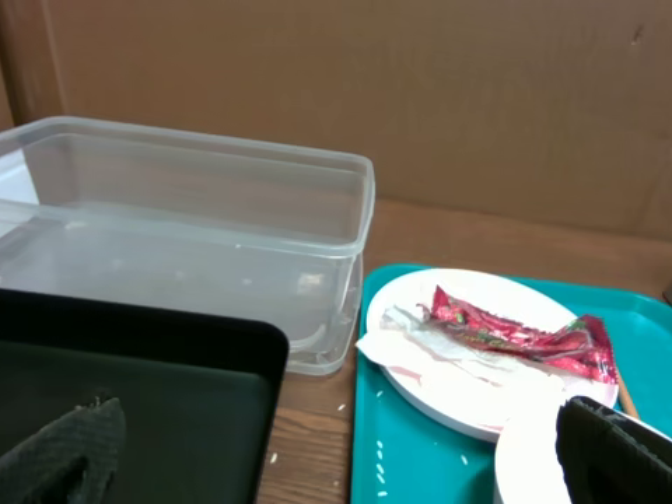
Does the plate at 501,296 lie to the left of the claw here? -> no
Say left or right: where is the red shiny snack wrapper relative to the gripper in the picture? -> right
